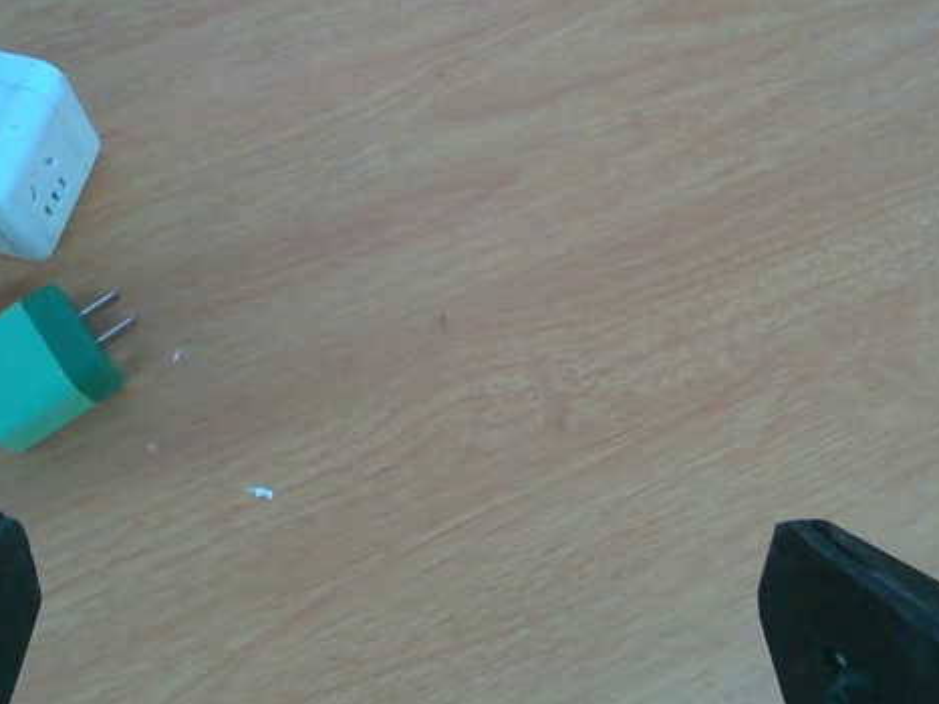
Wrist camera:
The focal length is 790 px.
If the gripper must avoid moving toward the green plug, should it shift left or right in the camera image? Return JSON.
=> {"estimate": "right"}
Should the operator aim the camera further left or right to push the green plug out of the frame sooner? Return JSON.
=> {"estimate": "right"}
